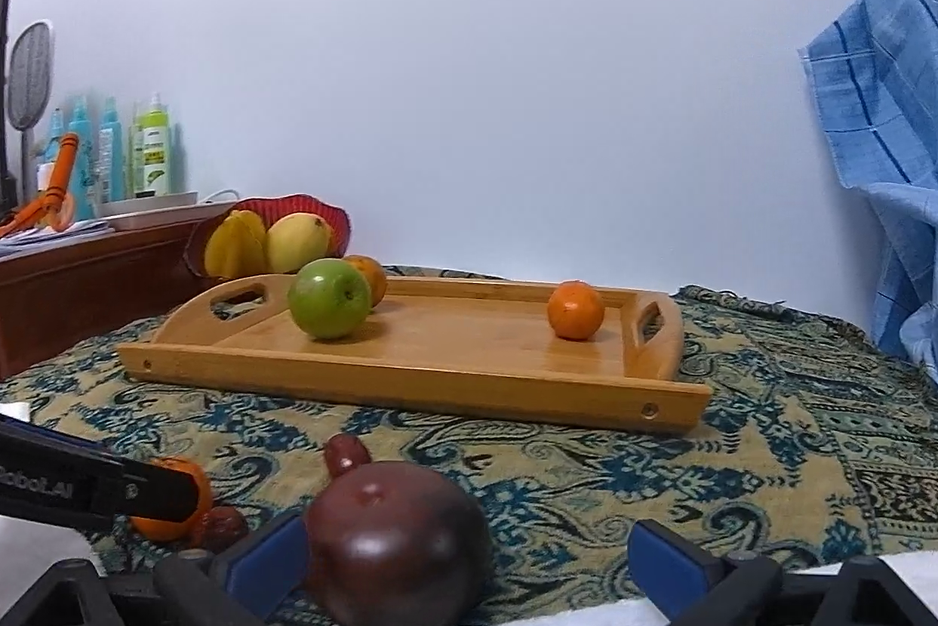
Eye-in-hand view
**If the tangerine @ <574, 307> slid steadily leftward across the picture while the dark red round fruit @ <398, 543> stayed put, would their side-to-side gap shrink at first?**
Yes.

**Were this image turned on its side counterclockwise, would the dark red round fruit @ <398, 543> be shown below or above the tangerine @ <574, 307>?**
Below.

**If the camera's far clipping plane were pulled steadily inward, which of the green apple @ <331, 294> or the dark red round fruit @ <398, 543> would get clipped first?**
The green apple.

